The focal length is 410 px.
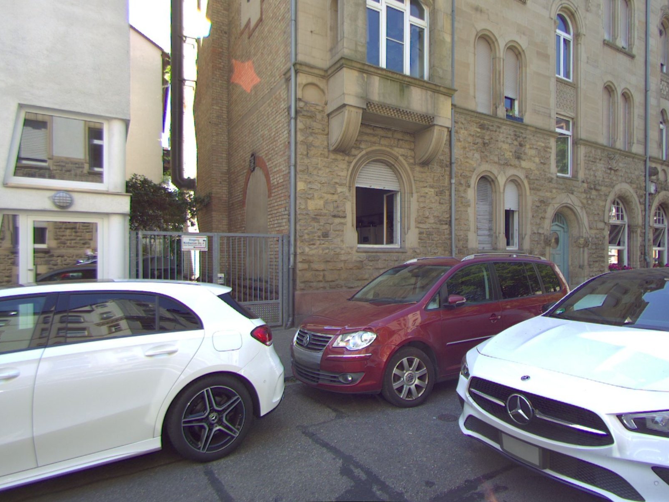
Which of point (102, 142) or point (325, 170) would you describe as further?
point (325, 170)

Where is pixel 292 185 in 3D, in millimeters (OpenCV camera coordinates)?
(-884, -1335, 8809)

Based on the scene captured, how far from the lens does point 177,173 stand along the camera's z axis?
15452 mm

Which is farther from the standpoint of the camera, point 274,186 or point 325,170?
point 274,186

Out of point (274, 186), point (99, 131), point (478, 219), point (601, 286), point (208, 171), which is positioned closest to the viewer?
point (601, 286)

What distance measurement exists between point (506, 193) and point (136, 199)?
11110mm

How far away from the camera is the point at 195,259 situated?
15.3m

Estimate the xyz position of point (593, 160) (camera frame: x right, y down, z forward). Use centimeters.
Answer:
(936, -314, 1439)

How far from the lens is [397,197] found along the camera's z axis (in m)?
10.3

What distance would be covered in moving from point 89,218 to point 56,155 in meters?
3.76

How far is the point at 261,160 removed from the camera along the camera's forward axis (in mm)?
10476

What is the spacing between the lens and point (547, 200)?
12995 mm

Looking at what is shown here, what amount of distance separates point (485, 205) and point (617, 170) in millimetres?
7277

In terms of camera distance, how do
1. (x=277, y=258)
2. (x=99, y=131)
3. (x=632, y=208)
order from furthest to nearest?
(x=632, y=208) → (x=277, y=258) → (x=99, y=131)

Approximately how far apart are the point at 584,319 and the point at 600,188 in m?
14.0

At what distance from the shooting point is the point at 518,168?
12.4 meters

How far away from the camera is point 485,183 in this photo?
11905 millimetres

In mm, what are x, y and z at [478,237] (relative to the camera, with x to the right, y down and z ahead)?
(4180, -373, 11706)

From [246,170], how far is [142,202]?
10.5ft

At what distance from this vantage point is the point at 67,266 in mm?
11435

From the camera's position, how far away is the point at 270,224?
32.8 ft

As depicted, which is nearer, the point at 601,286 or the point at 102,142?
the point at 601,286

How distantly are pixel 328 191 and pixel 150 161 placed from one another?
15.8 metres
